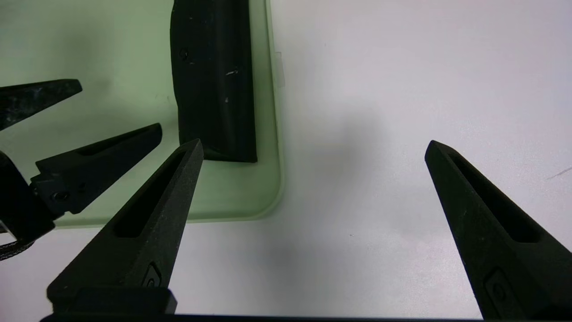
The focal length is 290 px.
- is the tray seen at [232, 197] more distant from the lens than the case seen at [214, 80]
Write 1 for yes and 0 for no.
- 1
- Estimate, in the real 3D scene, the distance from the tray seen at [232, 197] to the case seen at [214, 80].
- ~10.0 cm.
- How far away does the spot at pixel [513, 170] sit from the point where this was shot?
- ~20.8 cm.
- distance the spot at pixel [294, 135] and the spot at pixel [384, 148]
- ~7.4 cm.
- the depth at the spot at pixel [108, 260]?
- ~6.5 cm.
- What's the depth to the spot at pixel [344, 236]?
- ~23.5 cm.
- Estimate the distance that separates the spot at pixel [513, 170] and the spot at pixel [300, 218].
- ~16.2 cm.
